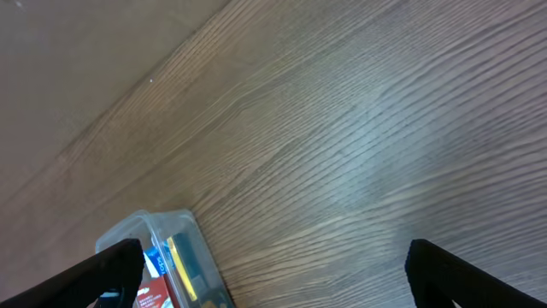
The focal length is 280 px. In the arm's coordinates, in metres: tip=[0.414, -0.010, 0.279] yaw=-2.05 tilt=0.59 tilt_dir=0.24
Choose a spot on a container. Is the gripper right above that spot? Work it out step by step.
Container: pixel (166, 230)
Going straight down, the gripper lands at: (361, 182)
Gap right in the image: about -0.275 m
Gap up in the image: about -0.082 m
Image right, in the arm's axes = (cos(yaw), sin(yaw)) = (cos(-2.05), sin(-2.05)) = (-0.461, -0.887)
Image up, in the arm's axes = (-sin(yaw), cos(yaw)) = (0.887, -0.461)
Move = gap right * image right + gap up * image up = -0.275 * (-0.461, -0.887) + (-0.082) * (0.887, -0.461) = (0.054, 0.282) m
Target = tip + move = (0.414, -0.010) + (0.054, 0.282) = (0.468, 0.272) m
Distance to move = sqrt(0.054^2 + 0.282^2) = 0.287 m
Lined up (within 0.02 m)? 0.287 >= 0.02, so no
